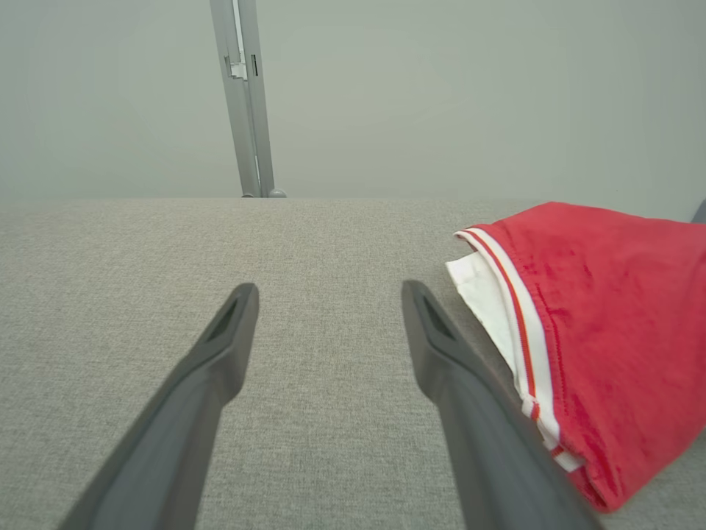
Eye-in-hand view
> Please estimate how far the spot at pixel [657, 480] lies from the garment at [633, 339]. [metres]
~0.069 m
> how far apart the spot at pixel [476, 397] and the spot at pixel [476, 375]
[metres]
~0.005 m
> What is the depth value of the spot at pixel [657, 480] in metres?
~0.187 m
